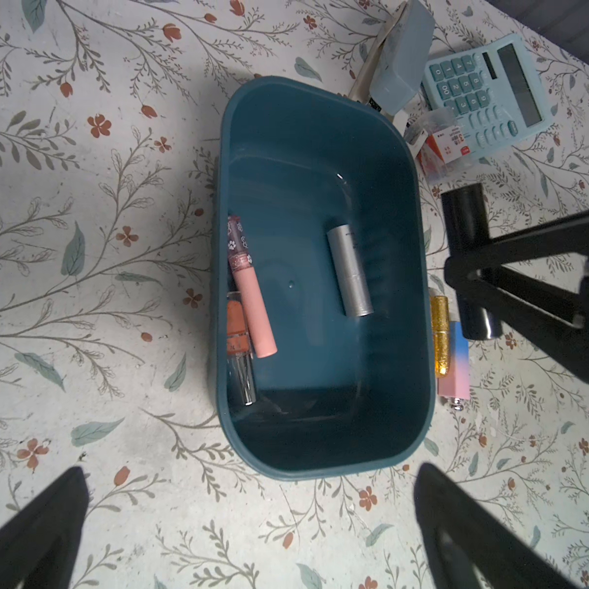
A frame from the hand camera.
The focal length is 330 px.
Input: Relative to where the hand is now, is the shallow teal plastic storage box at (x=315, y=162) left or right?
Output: right
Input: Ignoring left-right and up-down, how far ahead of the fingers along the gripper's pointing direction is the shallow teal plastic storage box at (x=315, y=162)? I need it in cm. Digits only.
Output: 25.5
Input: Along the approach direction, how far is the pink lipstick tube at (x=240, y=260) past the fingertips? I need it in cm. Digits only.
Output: 16.7
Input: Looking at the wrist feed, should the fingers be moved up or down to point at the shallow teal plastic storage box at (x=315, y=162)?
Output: up
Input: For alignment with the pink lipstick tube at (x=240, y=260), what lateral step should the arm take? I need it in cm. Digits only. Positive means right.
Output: -0.6
